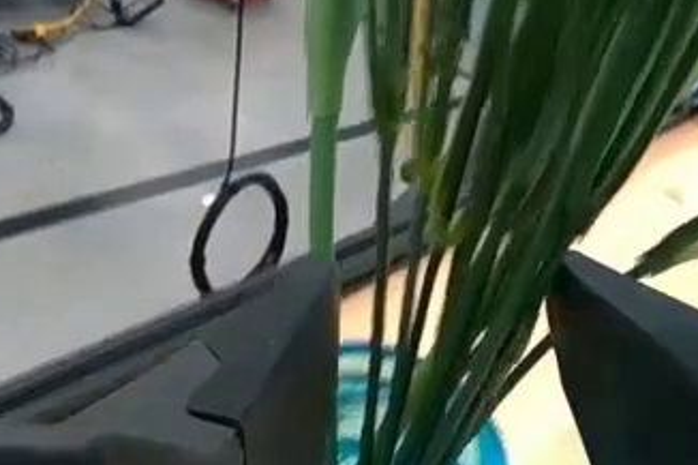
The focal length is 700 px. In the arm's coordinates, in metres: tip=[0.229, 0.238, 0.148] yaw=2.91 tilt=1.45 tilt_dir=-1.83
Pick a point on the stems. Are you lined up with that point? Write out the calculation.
Stems: at (506, 103)
Going straight down, the gripper lands at: (446, 296)
Offset right in the image ≈ -0.001 m
Offset up in the image ≈ -0.003 m
Image right, in the arm's axes = (cos(yaw), sin(yaw)) = (cos(2.91), sin(2.91)) = (-0.973, 0.230)
Image up, in the arm's axes = (-sin(yaw), cos(yaw)) = (-0.230, -0.973)
Move = offset right × image right + offset up × image up = -0.001 × (-0.973, 0.230) + (-0.003) × (-0.230, -0.973) = (0.002, 0.003) m
New position = tip + move = (0.229, 0.238) + (0.002, 0.003) = (0.231, 0.241) m
Length of the move = √(0.002² + 0.003²) = 0.004 m
Lined up (within 0.02 m)? 0.004 < 0.02, so yes
